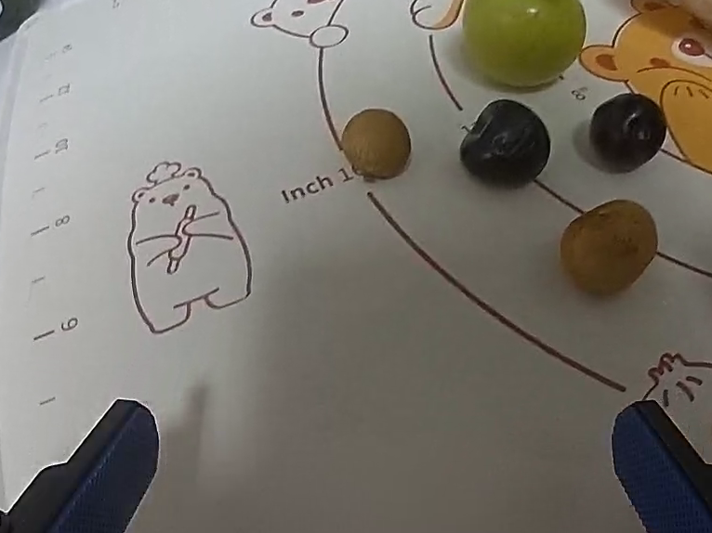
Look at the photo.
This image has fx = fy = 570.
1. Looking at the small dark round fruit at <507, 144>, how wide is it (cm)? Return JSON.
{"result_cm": 2.6}
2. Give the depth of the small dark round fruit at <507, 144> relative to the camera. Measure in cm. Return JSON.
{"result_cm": 17.5}
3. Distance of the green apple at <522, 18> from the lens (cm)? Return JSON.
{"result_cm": 19.2}
